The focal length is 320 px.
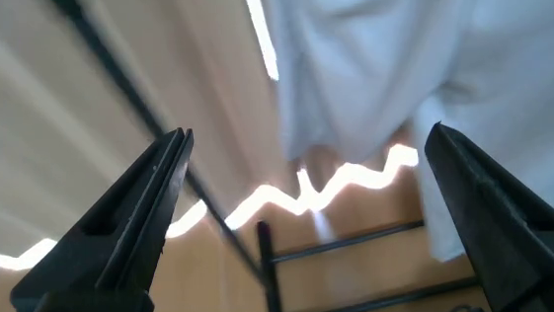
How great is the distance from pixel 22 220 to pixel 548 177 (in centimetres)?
98.7

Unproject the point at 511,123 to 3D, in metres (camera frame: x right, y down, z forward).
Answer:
(0.225, -0.031, 0.299)

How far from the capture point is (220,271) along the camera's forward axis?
0.846 metres

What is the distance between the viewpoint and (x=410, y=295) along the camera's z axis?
74.6 cm

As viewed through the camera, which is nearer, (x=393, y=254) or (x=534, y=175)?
(x=534, y=175)

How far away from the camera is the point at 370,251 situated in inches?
32.45

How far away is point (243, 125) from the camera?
66.7 centimetres

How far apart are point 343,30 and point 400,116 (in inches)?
5.31

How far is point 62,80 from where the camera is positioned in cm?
51.4

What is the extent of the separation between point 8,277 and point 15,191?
42.8 cm

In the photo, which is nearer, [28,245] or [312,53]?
[312,53]

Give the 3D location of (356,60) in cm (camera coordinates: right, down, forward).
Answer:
(10.4, -12.5, 41.5)

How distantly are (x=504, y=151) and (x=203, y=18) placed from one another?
0.442 m

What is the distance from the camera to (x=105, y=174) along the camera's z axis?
2.257ft

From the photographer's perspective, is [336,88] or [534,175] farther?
[336,88]

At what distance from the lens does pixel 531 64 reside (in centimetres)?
25.8

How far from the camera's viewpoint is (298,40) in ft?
1.495

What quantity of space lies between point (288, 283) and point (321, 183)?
0.286 metres

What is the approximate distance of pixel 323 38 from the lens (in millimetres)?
421

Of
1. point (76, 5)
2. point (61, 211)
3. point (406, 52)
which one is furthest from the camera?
point (61, 211)

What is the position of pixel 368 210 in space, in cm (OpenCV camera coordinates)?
(25.5, 15.4, 88.9)

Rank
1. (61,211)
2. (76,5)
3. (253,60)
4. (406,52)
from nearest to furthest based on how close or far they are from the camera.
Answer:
(76,5), (406,52), (253,60), (61,211)

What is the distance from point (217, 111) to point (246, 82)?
0.098 meters
